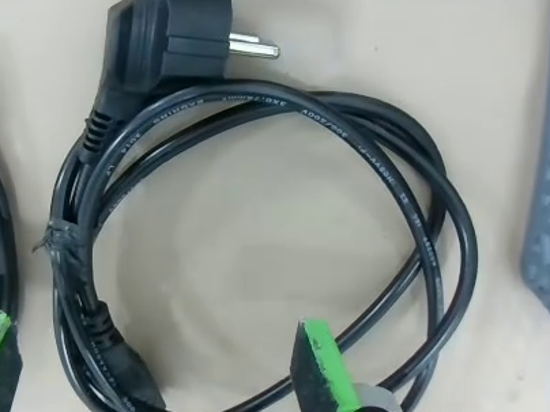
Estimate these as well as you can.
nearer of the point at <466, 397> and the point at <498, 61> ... point at <498, 61>
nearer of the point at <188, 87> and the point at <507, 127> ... point at <188, 87>
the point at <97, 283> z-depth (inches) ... 7.5
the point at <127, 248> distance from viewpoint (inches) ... 7.4
